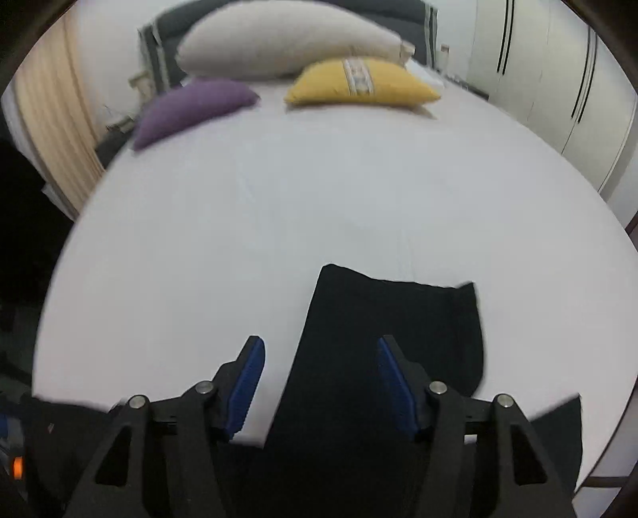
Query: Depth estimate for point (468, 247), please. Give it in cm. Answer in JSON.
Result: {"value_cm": 29.6}
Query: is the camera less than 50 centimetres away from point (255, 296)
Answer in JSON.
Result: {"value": true}
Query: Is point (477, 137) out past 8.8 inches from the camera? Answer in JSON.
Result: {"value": true}
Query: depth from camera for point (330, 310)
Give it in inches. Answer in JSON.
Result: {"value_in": 9.2}
